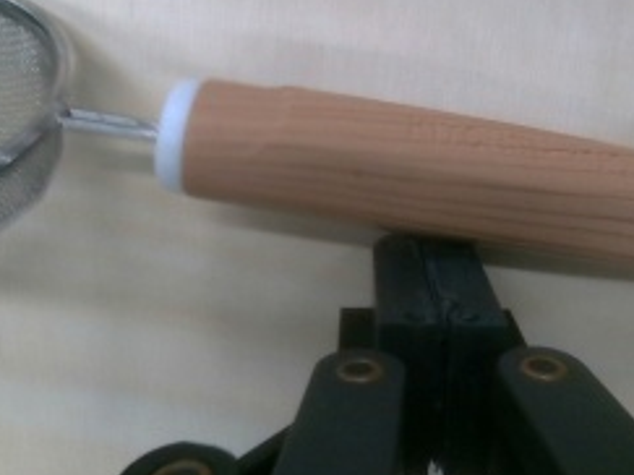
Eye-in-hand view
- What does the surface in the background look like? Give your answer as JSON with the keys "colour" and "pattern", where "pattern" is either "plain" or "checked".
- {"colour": "cream", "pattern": "plain"}
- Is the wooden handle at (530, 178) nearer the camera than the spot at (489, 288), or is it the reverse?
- the spot at (489, 288)
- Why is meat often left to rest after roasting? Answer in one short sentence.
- Resting helps the meat keep its juices when it is cut.
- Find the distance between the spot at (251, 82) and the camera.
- ~0.120 m
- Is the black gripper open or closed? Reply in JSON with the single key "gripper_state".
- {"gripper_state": "closed"}
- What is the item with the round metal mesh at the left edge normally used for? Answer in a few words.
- straining or sifting food
